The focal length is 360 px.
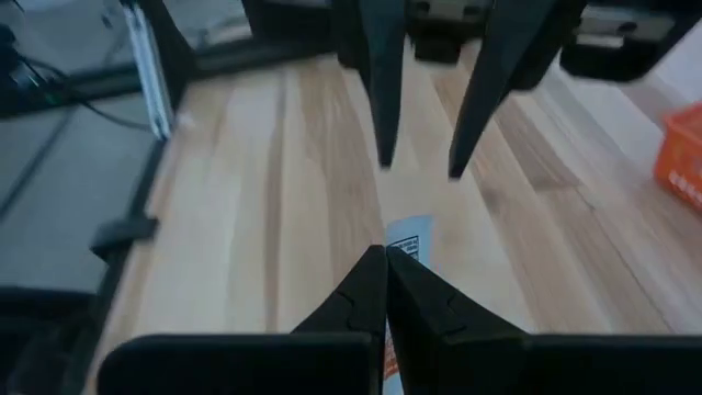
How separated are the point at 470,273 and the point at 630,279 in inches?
4.16

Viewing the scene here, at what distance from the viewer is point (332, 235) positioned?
0.31 metres

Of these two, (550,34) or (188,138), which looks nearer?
(550,34)

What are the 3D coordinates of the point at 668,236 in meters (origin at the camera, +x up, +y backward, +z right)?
(-0.027, -0.256, 0.229)

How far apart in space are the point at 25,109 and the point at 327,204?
53.4 centimetres

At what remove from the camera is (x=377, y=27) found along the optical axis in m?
0.13

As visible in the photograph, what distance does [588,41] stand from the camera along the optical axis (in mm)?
150

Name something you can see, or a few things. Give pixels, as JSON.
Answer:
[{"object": "small white packet", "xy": [403, 240]}]

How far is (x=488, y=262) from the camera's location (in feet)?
0.87

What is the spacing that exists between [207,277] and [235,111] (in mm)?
235

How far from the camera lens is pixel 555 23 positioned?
131 mm

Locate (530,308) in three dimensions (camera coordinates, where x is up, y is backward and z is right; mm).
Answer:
(-74, -240, 120)

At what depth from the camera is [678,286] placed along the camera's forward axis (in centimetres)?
23.3

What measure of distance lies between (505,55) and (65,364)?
1.161 ft

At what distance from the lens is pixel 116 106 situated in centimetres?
52.9

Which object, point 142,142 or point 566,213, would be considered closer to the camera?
point 566,213

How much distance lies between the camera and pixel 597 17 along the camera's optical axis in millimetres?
139

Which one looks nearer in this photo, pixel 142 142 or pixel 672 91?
pixel 672 91
